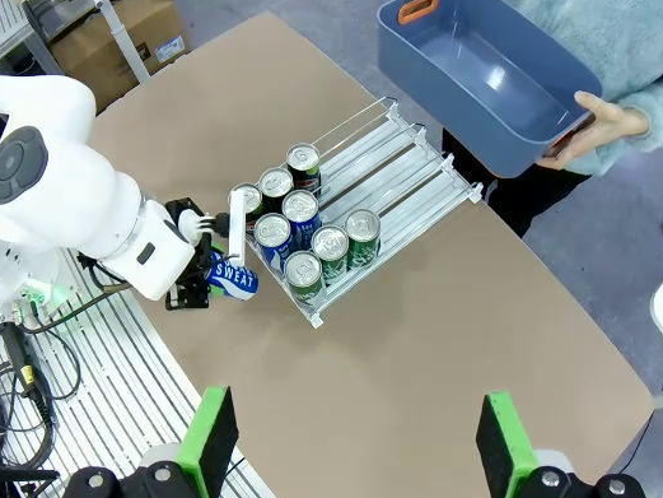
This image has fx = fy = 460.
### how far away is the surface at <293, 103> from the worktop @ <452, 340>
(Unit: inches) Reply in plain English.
Just about 21.6 inches.

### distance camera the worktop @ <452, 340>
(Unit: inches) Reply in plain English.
It's about 28.0 inches away.

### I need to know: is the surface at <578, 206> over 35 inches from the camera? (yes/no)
Yes

